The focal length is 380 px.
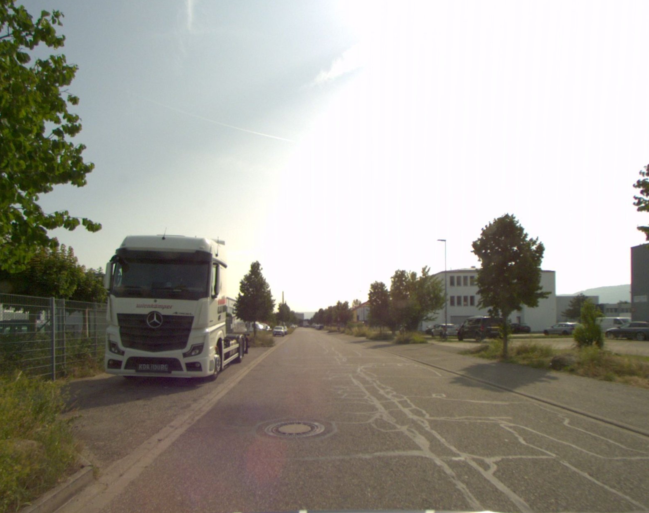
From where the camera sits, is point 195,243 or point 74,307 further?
point 74,307

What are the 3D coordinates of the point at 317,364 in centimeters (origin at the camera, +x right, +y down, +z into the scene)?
(-32, 441, 1477)

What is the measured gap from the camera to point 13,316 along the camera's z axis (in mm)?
11169

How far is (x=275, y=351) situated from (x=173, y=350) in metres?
14.1

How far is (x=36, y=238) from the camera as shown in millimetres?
3451

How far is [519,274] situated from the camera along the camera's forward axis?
47.8 ft

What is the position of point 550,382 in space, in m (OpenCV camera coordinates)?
(6.05, 3.41, 10.00)

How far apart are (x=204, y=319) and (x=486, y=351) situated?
13.5 m

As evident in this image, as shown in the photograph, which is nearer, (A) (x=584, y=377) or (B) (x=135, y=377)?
(B) (x=135, y=377)

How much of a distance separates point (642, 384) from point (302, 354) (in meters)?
13.9

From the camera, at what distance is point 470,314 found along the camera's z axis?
58.4 meters

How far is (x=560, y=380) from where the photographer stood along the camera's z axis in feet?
34.1

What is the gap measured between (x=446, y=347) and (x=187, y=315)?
2020 cm

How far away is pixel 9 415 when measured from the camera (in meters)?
3.36

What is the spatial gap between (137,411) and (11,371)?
5.17 meters

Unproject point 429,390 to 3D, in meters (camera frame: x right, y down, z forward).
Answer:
(2.63, 3.38, 9.18)

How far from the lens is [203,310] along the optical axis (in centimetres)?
843

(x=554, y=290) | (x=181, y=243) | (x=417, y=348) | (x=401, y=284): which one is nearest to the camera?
(x=181, y=243)

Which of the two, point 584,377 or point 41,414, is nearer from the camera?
point 41,414

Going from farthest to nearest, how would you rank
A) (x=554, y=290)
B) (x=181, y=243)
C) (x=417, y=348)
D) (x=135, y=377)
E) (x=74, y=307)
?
(x=554, y=290), (x=417, y=348), (x=74, y=307), (x=181, y=243), (x=135, y=377)

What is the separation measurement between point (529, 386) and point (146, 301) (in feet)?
31.9

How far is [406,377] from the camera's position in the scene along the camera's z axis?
452 inches

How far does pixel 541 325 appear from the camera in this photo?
192 feet
